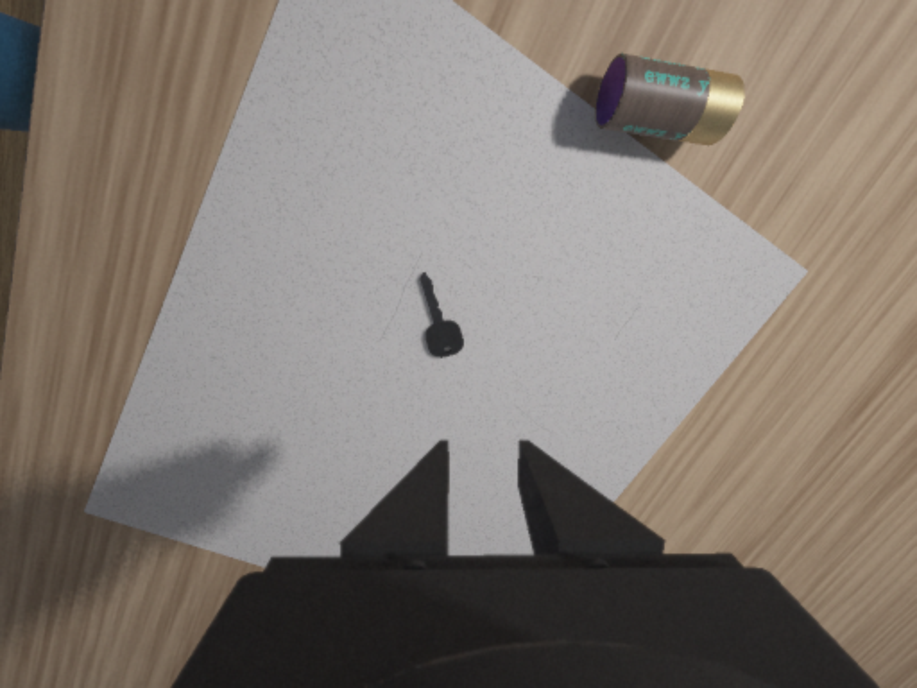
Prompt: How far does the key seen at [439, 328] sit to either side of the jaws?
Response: Just about 1.8 cm to the left.

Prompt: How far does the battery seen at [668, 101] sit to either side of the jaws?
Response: Just about 9.3 cm to the right.

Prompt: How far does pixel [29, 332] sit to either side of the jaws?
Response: Just about 25.2 cm to the left.

